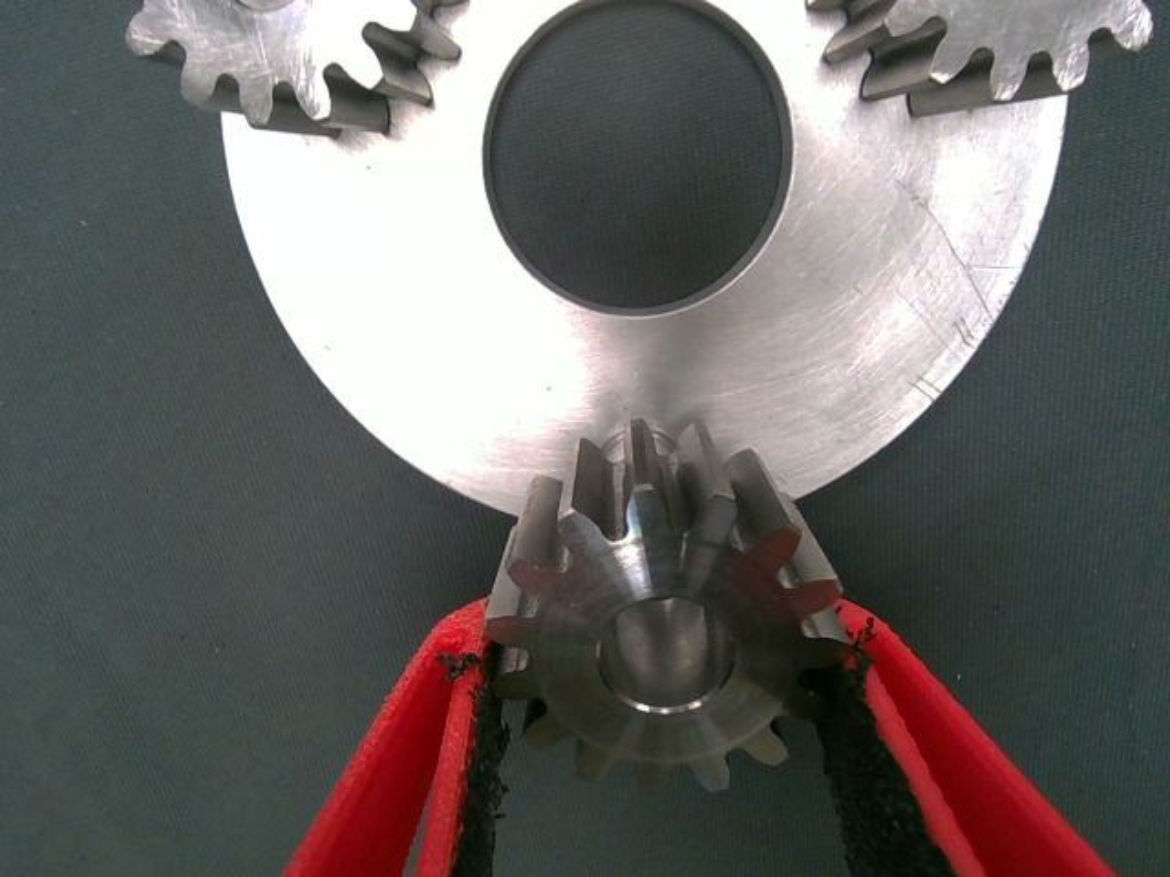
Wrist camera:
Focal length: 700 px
**Question:** 0.6 in of clearance, enough for the larger gear seen at x=668, y=589? Reply YES or NO.
**Answer:** NO

**Question:** The round metal plate seen at x=883, y=274 or the smaller gear seen at x=947, y=53: which one is nearer the camera?
**Answer:** the smaller gear

**Question:** camera to the larger gear seen at x=668, y=589 distance pls
**Answer:** 3 in

